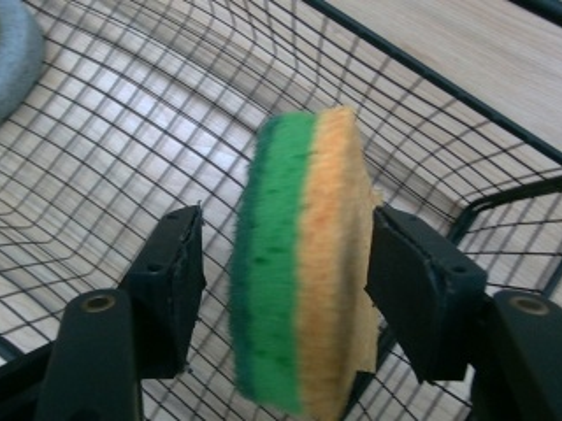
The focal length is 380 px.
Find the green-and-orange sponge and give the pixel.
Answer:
(302,264)

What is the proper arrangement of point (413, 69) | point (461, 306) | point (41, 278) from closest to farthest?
point (461, 306) → point (413, 69) → point (41, 278)

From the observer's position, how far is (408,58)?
0.123 metres

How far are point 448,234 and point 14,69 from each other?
22.8 cm

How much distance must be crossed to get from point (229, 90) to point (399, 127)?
3.53 inches

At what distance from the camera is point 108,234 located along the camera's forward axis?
7.34 inches

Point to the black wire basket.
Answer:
[427,79]

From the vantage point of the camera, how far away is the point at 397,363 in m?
0.183

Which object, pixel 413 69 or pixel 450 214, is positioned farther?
pixel 450 214

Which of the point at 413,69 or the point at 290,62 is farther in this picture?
the point at 290,62

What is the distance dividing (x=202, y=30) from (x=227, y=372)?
17.7 centimetres

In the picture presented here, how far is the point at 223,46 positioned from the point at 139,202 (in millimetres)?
94

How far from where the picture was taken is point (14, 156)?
19.1cm

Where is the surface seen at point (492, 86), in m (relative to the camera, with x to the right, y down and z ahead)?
(0.109, -0.064, 0.204)

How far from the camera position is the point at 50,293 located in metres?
0.180

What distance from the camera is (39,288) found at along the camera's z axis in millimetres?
181

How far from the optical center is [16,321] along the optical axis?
0.180 meters

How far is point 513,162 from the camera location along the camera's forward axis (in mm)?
199

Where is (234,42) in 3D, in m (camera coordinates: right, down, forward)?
(-0.025, -0.090, 0.203)
